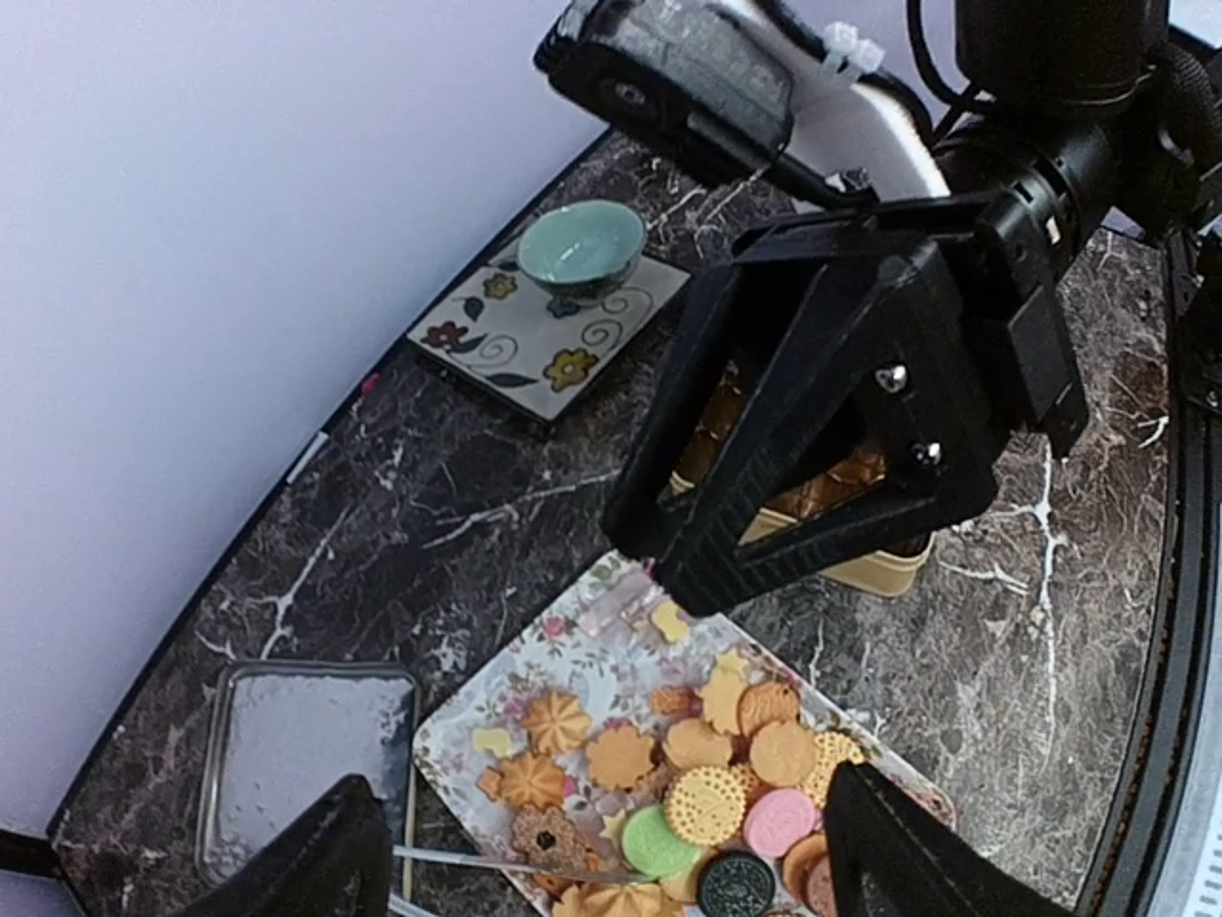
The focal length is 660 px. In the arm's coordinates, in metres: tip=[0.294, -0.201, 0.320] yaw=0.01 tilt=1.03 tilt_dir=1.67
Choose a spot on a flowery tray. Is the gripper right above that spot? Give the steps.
Flowery tray: at (596, 648)
Where the gripper would land: (687, 843)
Gap right in the picture ≈ -0.055 m
Gap up in the picture ≈ 0.133 m
Picture right, in the arm's axes = (cos(yaw), sin(yaw)) = (cos(0.01), sin(0.01)) = (1.000, 0.010)
Picture up, in the arm's axes = (-sin(yaw), cos(yaw)) = (-0.010, 1.000)
Move = gap right × picture right + gap up × picture up = -0.055 × (1.000, 0.010) + 0.133 × (-0.010, 1.000) = (-0.056, 0.132) m
Target = tip + move = (0.294, -0.201) + (-0.056, 0.132) = (0.238, -0.069) m
Distance to move = √((-0.056)² + 0.132²) = 0.143 m
Lined up (within 0.02 m)? 0.143 ≥ 0.02, so no
